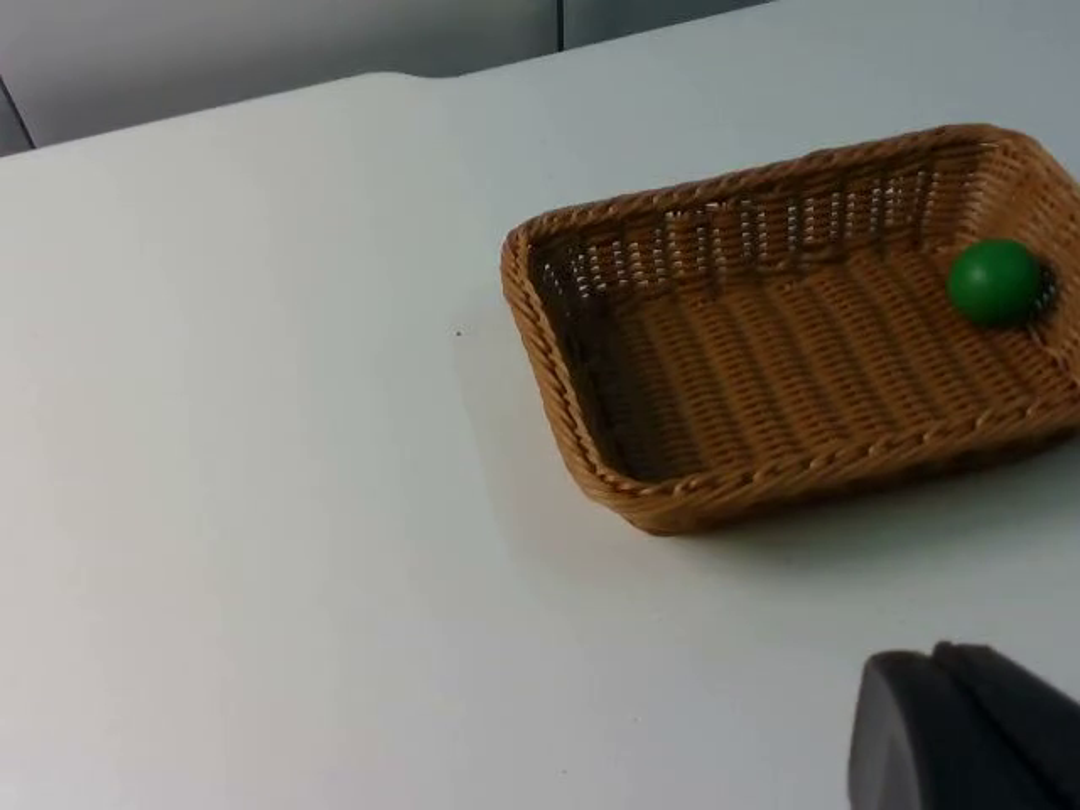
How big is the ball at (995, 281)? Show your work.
Actual size ~ 4.4 cm
Edges: (995, 240), (995, 326)
Size in pixels = 326 - 240 = 86 px
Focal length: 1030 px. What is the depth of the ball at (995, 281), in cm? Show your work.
Distance = focal length * actual size / size in pixels = 1030 * 4.4 / 86 = 52.7 cm
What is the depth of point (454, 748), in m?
0.424
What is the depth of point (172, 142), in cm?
69.5
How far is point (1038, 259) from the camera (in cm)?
54.1
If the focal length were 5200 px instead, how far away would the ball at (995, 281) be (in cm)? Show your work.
Distance = focal length * actual size / size in pixels = 5200 * 4.4 / 86 = 266.0 cm
